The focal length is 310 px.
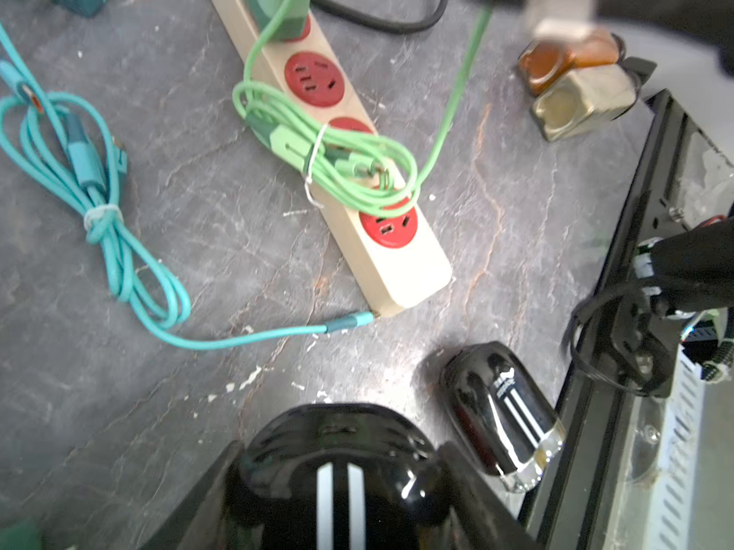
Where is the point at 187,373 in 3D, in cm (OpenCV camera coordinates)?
(-8.7, 4.5, 14.2)

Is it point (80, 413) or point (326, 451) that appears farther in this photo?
point (80, 413)

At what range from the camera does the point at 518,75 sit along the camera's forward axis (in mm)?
328

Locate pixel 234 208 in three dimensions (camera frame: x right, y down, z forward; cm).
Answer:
(-7.7, -3.6, 17.3)

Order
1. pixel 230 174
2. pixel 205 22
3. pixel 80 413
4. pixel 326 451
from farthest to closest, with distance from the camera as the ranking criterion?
1. pixel 205 22
2. pixel 230 174
3. pixel 80 413
4. pixel 326 451

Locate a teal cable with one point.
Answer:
[105, 224]

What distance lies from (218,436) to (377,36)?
0.975 feet

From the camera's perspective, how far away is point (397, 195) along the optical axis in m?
0.165

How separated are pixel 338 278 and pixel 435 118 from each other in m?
0.162

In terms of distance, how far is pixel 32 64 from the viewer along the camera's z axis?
0.491ft

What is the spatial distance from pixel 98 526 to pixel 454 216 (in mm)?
256

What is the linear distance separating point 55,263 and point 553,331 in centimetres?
31.5

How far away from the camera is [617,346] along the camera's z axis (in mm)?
257

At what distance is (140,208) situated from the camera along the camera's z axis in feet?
0.500

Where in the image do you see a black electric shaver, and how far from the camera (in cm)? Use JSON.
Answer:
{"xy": [336, 481], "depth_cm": 6.4}

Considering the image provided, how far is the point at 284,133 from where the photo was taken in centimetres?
15.7

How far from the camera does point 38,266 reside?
129 millimetres

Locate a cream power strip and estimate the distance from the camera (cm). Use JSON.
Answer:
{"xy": [386, 267], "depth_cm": 17.1}

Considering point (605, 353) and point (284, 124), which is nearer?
point (284, 124)

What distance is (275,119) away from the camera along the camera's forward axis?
0.518ft
